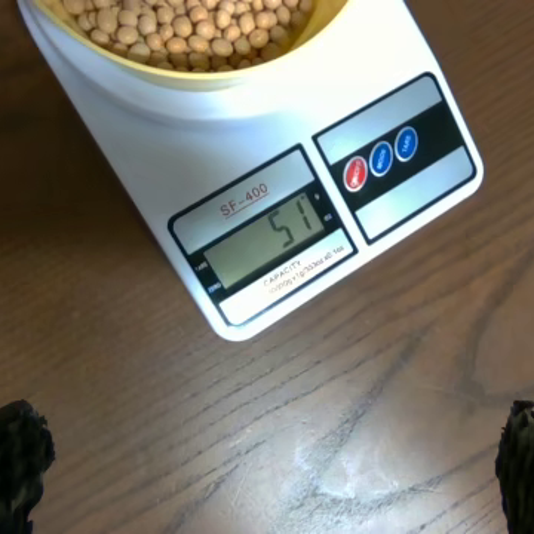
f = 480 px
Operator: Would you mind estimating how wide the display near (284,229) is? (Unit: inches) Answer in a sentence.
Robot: The real width of the display near (284,229) is roughly 0.7 inches.
